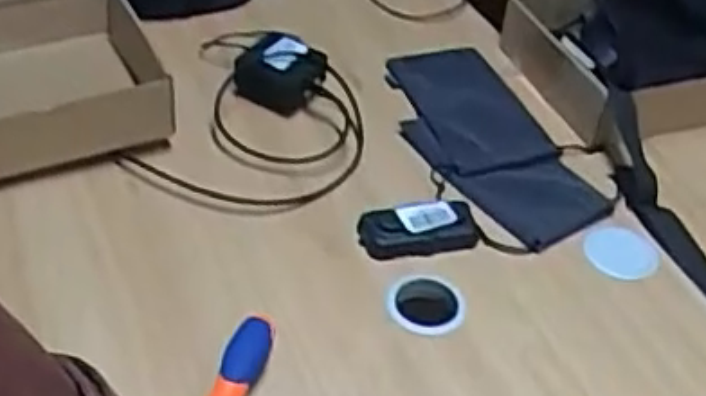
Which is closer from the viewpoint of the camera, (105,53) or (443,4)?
(105,53)

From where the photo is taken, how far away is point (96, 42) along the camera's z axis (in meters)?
1.107

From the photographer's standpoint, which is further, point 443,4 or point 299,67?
point 443,4

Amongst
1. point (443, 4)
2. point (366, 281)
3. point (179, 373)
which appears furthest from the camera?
point (443, 4)

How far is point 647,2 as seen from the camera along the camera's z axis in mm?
1158

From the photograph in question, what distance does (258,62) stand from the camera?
1.073m

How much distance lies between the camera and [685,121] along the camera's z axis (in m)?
1.126

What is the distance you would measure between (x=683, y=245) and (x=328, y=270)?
34.4 centimetres

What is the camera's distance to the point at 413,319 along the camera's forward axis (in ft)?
2.884

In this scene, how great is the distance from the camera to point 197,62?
1.145 m

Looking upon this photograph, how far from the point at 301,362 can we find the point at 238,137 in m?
0.301

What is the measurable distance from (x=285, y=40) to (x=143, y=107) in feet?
0.638

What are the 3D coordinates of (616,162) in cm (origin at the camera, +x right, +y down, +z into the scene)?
(28.7, -3.8, 109.5)

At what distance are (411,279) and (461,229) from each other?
74mm

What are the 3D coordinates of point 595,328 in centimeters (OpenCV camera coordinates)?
(20.8, 11.2, 87.3)

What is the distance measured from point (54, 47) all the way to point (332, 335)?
51.8 cm

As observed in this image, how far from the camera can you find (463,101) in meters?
1.117

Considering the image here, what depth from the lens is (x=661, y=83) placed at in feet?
3.532

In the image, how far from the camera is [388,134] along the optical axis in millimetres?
1074

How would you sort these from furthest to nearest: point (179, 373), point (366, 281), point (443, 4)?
point (443, 4), point (366, 281), point (179, 373)

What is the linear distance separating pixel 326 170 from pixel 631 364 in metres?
0.343

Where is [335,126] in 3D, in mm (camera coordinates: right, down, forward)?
(-18, -76, 1071)

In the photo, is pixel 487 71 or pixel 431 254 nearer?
pixel 431 254
